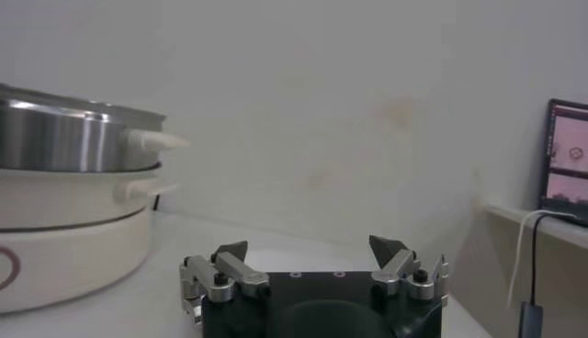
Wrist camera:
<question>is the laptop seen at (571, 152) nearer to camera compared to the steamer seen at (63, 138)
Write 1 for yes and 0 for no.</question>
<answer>0</answer>
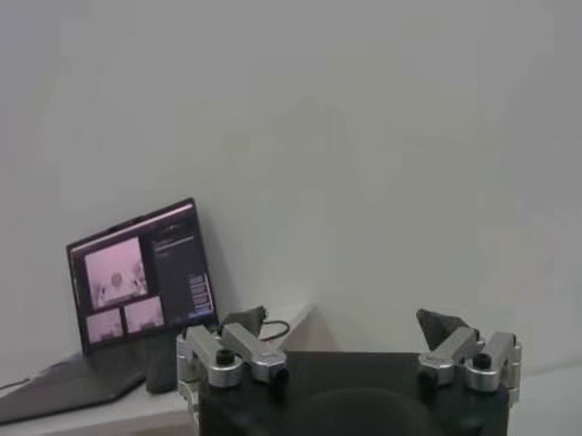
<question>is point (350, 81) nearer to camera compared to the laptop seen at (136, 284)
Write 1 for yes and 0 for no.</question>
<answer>1</answer>
